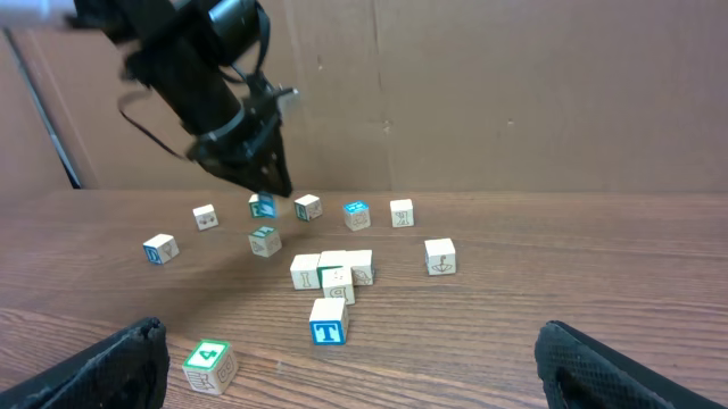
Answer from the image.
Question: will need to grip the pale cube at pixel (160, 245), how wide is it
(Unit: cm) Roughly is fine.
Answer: 4cm

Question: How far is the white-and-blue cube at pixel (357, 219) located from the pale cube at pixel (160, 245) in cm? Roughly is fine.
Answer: 28cm

